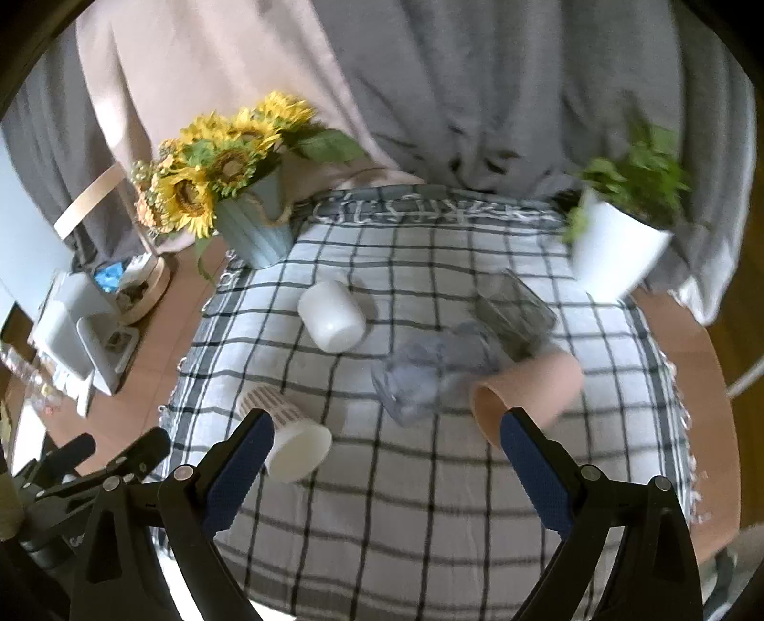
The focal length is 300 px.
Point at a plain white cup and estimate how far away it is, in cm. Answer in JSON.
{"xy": [332, 318], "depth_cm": 31.4}
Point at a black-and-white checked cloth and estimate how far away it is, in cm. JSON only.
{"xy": [406, 478], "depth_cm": 26.0}
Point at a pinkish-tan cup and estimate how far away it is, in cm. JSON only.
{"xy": [525, 387], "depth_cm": 23.1}
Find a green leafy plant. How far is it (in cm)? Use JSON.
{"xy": [616, 239], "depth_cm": 26.8}
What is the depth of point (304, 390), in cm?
32.7
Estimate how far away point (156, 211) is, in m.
0.259
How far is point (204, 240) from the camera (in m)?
0.305
